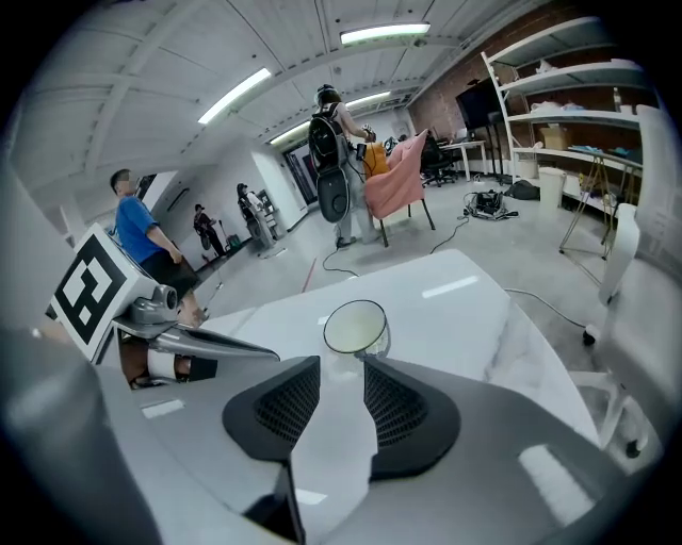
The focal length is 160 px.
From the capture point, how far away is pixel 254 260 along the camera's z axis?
317.8cm

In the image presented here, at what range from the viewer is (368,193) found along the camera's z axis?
1.219 meters

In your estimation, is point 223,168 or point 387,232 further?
point 223,168

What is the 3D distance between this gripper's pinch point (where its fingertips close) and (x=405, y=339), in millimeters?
181

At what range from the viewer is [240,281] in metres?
2.367

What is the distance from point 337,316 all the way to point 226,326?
1.645 feet

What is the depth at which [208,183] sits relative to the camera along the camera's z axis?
3325 millimetres

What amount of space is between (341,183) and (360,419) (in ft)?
4.902

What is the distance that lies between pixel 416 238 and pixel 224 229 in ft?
16.512

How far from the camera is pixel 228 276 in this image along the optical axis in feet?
9.825

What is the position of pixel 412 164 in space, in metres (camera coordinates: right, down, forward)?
(0.585, -0.906, 1.068)

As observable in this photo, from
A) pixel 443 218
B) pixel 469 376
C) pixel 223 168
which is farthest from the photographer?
pixel 223 168

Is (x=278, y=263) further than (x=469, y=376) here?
Yes

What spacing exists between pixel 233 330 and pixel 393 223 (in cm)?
189.4

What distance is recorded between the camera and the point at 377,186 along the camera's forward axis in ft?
3.847

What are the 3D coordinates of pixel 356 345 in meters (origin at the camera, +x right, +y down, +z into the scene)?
(0.018, 0.071, 0.161)

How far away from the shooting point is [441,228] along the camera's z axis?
131.8cm

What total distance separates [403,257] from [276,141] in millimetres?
4772

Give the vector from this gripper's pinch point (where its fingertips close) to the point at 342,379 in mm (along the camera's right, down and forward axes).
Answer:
(12, 104, 119)

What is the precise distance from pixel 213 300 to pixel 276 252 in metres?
1.359

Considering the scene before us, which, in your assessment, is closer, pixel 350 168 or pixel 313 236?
pixel 350 168

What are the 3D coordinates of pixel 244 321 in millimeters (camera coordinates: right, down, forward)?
(-306, 143, 467)

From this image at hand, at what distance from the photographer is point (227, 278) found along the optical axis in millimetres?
2953

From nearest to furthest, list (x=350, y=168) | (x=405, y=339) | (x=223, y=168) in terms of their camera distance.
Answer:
(x=405, y=339), (x=350, y=168), (x=223, y=168)

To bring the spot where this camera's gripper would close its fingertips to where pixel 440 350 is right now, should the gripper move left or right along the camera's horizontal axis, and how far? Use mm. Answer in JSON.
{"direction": "right", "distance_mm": 153}

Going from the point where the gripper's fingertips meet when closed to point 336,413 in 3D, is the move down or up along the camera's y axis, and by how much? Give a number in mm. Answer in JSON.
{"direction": "down", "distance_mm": 136}

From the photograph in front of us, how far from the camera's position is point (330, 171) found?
1.249 metres
